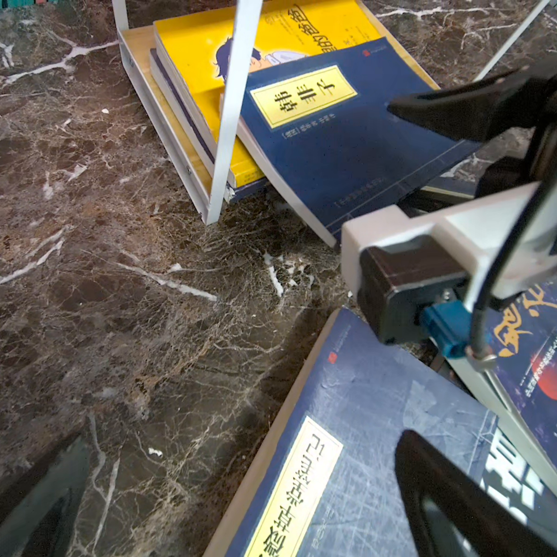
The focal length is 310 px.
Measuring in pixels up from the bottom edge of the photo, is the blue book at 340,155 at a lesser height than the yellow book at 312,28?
yes
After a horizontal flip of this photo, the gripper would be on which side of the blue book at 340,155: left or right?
right
